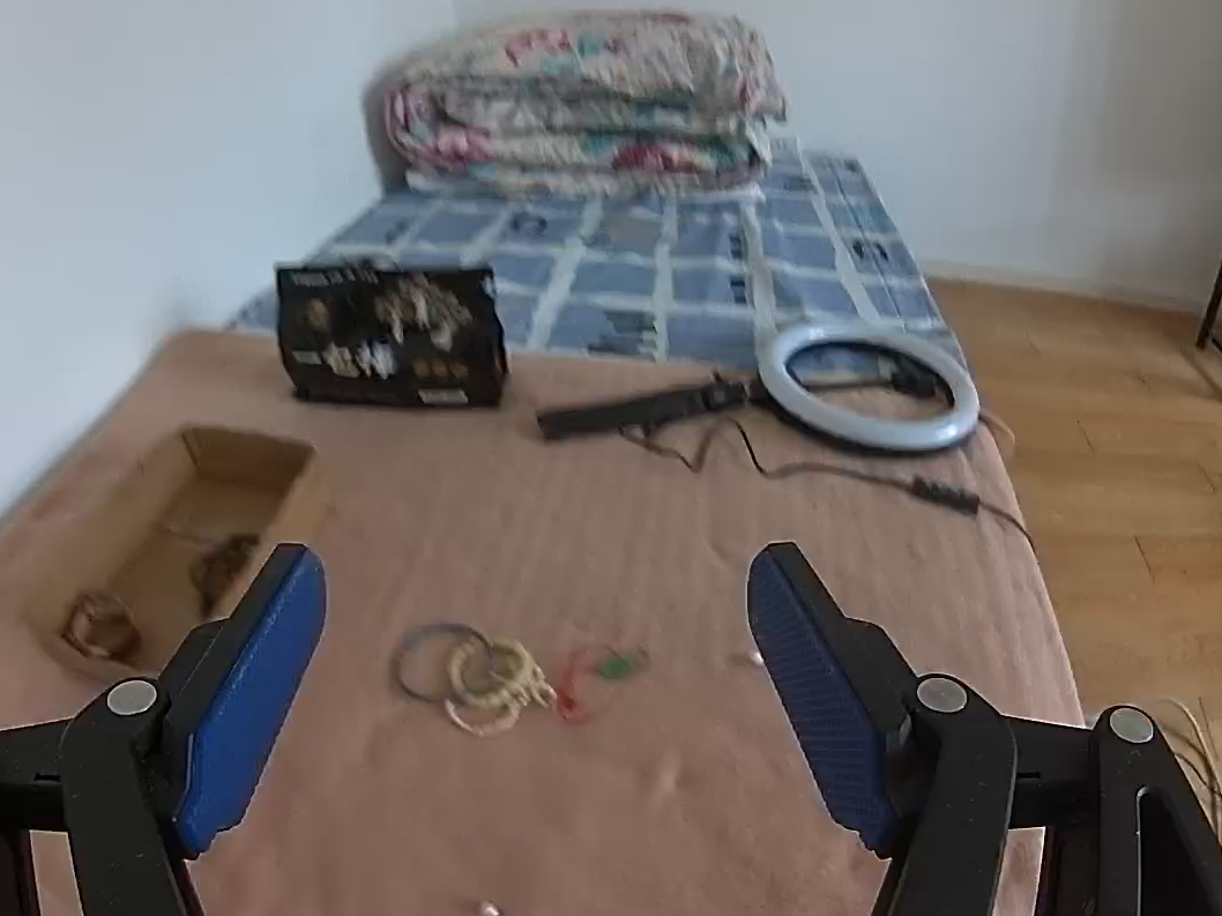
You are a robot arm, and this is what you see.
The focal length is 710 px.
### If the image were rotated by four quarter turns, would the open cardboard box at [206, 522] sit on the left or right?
left

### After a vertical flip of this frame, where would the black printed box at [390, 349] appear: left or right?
left

